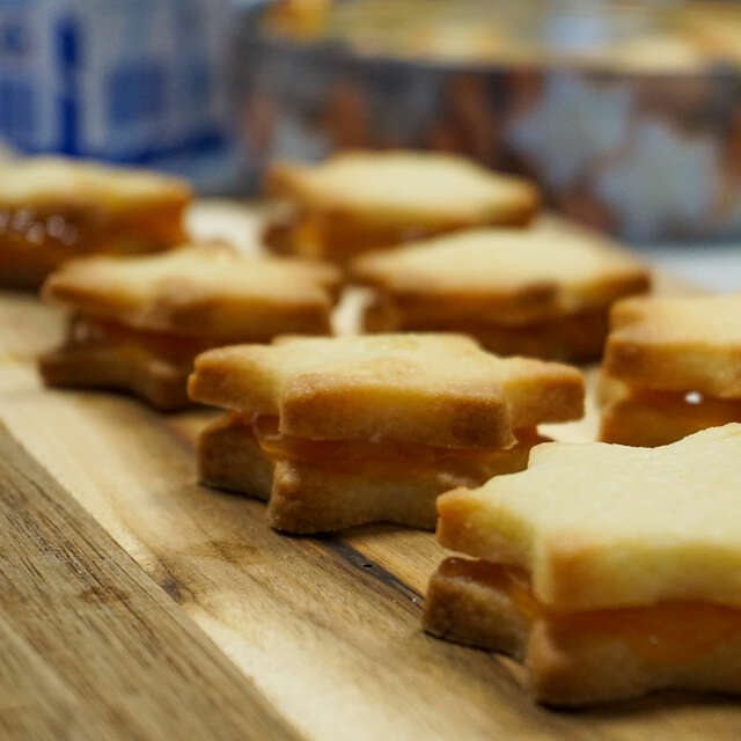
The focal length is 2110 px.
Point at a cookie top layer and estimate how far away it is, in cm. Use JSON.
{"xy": [390, 389], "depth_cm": 26.2}
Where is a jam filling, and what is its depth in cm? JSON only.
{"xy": [394, 453], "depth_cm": 26.7}
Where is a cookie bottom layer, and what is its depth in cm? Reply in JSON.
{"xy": [337, 479], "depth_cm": 26.6}
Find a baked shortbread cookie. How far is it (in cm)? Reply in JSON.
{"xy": [373, 424], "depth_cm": 26.2}
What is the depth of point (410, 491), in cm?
26.7
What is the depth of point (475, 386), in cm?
26.6
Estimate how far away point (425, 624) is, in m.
0.24
